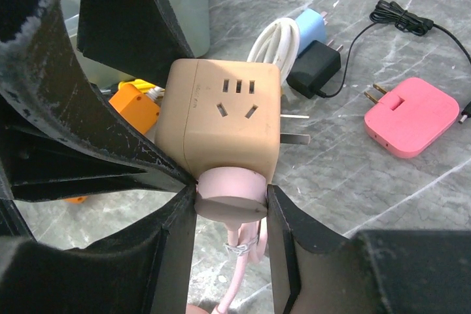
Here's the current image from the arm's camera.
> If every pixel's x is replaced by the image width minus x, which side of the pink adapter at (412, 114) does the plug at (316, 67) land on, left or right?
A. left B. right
B
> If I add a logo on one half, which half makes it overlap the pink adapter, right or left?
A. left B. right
B
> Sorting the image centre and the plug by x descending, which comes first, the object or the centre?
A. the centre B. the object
B
